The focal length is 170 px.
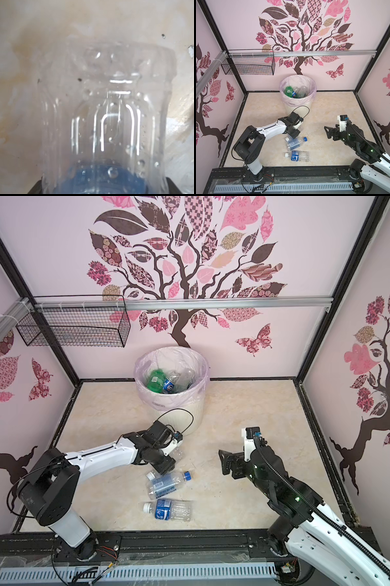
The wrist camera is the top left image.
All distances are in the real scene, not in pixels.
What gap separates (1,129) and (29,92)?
32mm

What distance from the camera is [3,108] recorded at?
4.78 inches

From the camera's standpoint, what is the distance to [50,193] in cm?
8.3

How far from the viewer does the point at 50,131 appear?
12.3cm

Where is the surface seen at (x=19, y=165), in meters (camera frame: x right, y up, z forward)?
(-0.055, -0.045, 0.127)

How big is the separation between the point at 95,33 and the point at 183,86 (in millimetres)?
68

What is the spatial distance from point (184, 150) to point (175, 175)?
0.72 inches

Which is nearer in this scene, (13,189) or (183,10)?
(183,10)

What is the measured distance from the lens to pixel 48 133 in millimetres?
123

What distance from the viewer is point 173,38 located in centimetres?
11.2

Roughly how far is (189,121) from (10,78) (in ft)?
0.412

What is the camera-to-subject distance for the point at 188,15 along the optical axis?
0.110 metres

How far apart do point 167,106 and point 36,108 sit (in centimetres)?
9.0

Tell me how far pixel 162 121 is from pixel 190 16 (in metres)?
0.067

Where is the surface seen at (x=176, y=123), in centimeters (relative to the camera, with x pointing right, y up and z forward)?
(5.6, -1.7, 12.0)

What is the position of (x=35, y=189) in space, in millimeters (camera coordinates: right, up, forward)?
(-29, -42, 86)

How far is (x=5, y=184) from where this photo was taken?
0.129 metres

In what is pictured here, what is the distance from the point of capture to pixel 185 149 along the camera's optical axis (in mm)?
122

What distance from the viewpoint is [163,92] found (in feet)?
0.383
